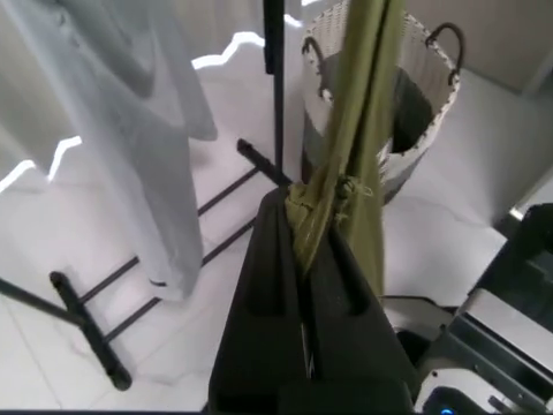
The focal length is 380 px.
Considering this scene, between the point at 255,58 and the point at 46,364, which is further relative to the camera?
the point at 255,58

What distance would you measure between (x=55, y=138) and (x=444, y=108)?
3.941 ft

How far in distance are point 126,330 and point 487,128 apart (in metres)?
1.34

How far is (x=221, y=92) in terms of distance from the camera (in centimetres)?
142.1

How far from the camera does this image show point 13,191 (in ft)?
3.99

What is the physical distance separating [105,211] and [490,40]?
1466 millimetres

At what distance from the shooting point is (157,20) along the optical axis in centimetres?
61.2

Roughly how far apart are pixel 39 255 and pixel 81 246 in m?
0.13

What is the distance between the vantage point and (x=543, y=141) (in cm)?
129.1

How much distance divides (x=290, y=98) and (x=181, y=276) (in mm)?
851

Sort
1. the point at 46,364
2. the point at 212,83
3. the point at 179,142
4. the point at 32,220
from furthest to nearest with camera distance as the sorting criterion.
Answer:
the point at 212,83 > the point at 32,220 > the point at 46,364 > the point at 179,142

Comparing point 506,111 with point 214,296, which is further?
point 506,111

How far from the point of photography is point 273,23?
73.4 cm

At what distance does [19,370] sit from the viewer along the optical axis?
3.108 ft

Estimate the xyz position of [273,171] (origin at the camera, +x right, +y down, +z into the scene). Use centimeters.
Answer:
(-0.9, -11.8, 121.6)

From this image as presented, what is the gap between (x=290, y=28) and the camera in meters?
1.61

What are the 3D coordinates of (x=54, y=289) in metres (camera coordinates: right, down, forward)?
(-0.649, 0.242, 1.053)

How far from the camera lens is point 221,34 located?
143.7 cm

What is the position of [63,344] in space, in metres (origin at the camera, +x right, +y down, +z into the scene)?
(-0.581, 0.374, 0.981)

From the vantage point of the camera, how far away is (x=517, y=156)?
1262mm

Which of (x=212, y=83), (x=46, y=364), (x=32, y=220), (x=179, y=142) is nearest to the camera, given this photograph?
(x=179, y=142)

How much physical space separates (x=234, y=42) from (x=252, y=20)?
0.11 m

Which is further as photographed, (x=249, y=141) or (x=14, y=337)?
(x=249, y=141)
